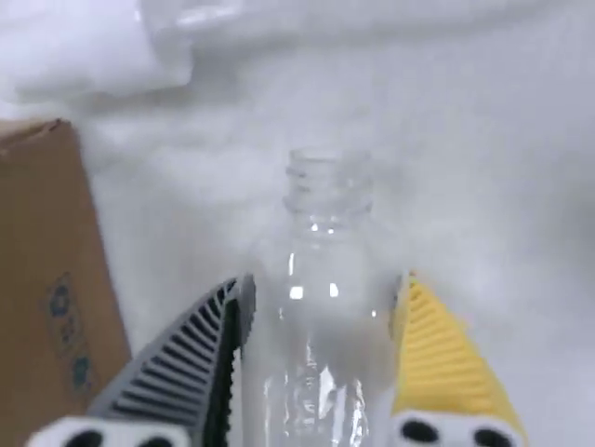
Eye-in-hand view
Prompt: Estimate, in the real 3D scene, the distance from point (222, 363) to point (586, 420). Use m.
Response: 0.143 m

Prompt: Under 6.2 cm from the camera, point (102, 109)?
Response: no

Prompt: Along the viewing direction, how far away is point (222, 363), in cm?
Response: 9.8 cm

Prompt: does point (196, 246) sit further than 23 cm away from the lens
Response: no

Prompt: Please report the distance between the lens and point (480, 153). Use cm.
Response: 12.3 cm

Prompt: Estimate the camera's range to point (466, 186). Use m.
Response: 0.126 m

